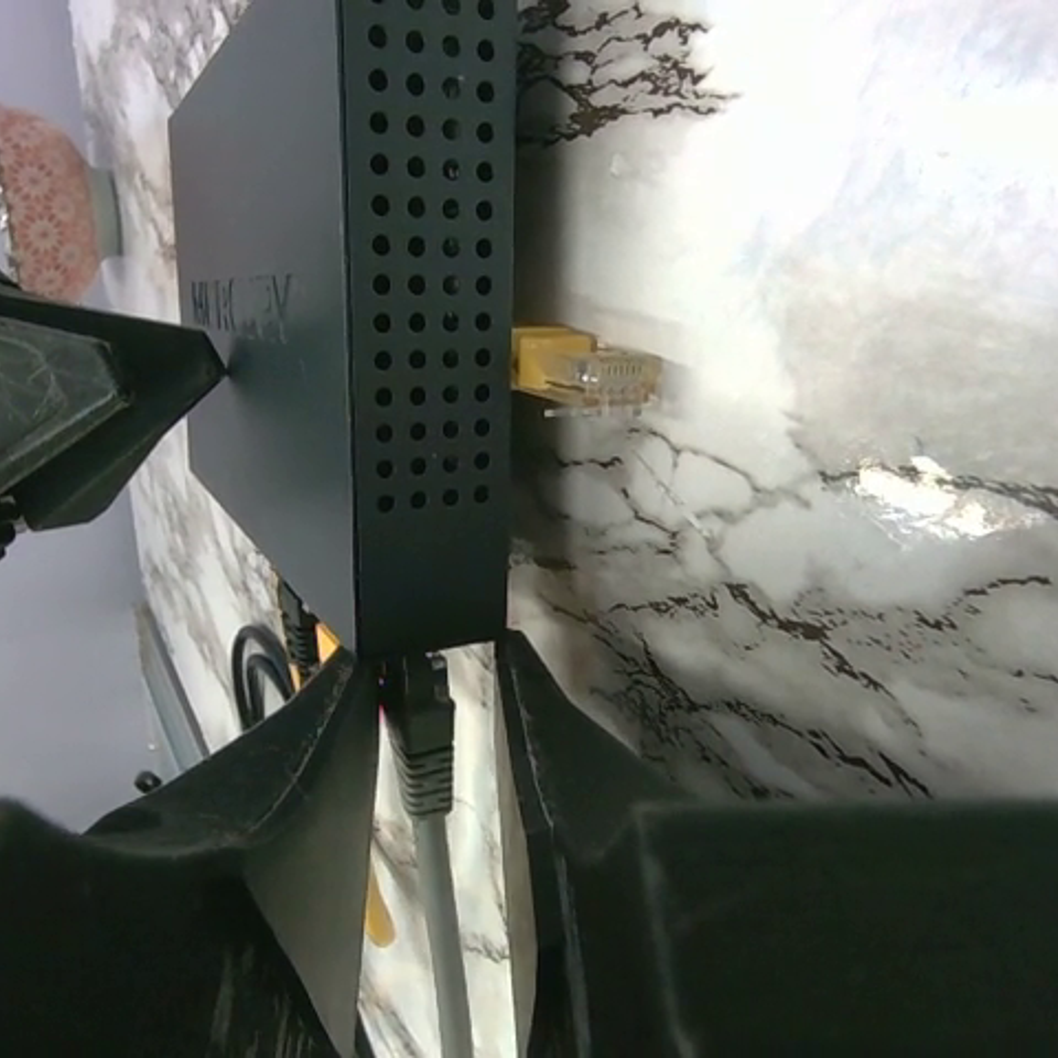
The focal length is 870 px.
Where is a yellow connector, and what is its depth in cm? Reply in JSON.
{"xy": [563, 364], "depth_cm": 11.9}
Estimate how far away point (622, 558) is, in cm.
13.3
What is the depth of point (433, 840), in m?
0.150
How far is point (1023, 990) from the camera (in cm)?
2.9
